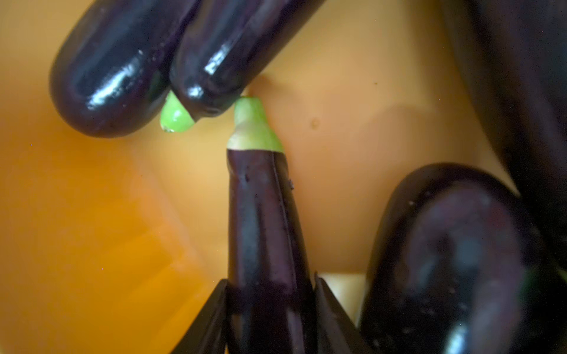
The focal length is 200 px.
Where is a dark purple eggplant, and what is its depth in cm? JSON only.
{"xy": [270, 298], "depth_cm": 7.4}
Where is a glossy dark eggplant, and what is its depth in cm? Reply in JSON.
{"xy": [109, 76], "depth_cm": 8.9}
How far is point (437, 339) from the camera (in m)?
0.063
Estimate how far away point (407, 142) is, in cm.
9.2
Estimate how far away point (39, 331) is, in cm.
7.2
